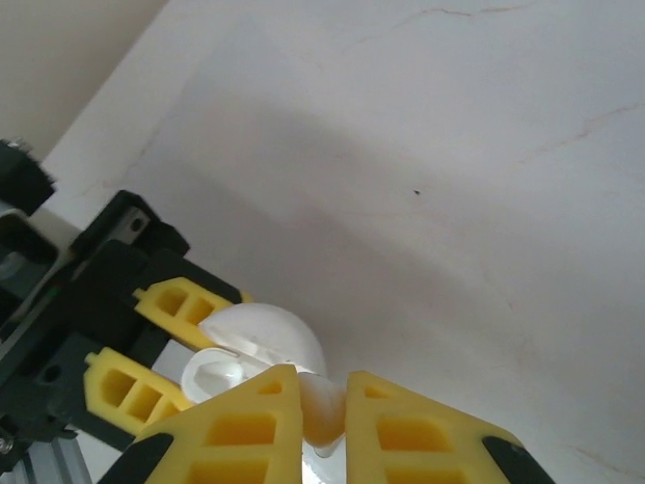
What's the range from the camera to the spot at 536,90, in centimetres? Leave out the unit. 23.1
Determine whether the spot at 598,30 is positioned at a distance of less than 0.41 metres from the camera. yes
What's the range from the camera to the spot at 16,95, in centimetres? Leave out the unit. 53.6
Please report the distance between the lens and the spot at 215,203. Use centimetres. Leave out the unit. 32.7
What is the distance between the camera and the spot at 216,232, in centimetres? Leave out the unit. 31.3
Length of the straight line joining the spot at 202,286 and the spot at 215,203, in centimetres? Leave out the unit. 18.3
